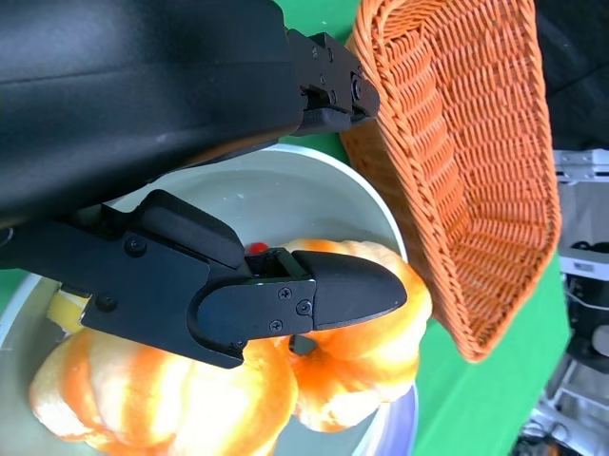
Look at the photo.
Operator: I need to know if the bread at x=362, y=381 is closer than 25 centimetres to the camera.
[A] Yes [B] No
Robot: [A] Yes
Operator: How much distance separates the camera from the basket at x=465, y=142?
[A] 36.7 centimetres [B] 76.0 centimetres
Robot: [A] 36.7 centimetres
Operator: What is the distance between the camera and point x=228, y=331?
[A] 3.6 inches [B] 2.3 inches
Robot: [A] 3.6 inches
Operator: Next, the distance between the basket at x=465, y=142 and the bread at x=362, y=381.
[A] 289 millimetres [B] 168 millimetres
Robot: [A] 289 millimetres
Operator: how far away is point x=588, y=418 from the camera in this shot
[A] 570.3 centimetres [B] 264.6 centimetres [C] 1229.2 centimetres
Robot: [B] 264.6 centimetres
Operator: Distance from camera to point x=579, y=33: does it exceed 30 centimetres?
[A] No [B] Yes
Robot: [B] Yes
